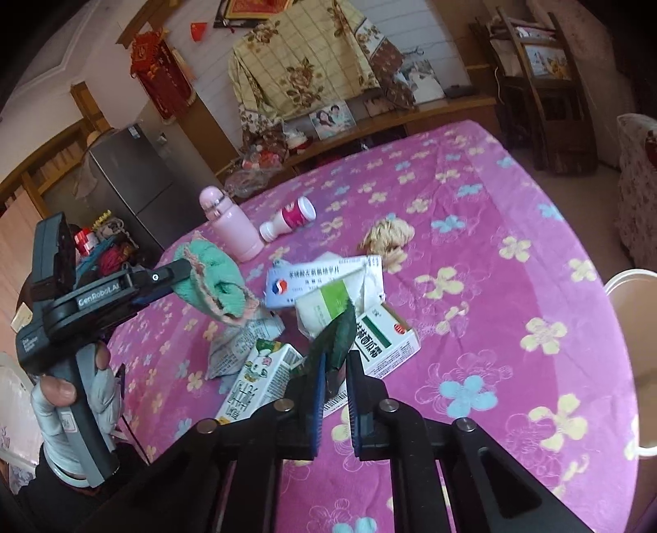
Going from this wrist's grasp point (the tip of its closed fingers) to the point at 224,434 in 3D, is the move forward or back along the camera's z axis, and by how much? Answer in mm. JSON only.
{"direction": "back", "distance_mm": 66}

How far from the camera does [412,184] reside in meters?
0.400

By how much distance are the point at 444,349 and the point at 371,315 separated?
0.229 ft

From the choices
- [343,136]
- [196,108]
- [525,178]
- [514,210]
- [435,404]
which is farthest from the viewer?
[196,108]

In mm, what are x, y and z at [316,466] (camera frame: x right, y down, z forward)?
(-13, 143, 168)

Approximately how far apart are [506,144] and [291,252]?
1.634m

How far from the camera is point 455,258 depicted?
248 mm

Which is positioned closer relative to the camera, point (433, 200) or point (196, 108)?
point (433, 200)

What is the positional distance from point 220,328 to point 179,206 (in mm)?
1873

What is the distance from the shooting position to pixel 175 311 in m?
0.526

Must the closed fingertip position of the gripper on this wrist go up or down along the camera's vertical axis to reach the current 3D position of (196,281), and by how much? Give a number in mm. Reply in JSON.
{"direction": "up", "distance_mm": 43}

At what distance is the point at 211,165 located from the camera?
1801mm

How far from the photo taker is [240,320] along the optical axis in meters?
0.207

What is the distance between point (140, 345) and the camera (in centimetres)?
52.6

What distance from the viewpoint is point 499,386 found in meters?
0.146

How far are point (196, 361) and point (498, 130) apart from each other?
1595 mm

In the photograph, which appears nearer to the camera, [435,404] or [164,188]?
[435,404]

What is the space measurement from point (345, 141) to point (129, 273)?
1.428m

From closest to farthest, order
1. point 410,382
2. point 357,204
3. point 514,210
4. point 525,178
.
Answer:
1. point 410,382
2. point 514,210
3. point 525,178
4. point 357,204

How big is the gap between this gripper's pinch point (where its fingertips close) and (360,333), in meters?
0.081

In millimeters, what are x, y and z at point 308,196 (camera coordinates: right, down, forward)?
(-59, -232, 596)

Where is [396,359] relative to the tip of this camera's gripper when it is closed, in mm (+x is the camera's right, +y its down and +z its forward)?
(50, 19, 63)

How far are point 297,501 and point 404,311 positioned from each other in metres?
0.199

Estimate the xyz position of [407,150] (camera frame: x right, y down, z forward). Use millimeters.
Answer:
(184, -344, 536)

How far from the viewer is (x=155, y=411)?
310 mm

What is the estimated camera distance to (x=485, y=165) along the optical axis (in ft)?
1.124

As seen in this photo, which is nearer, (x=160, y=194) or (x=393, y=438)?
(x=393, y=438)
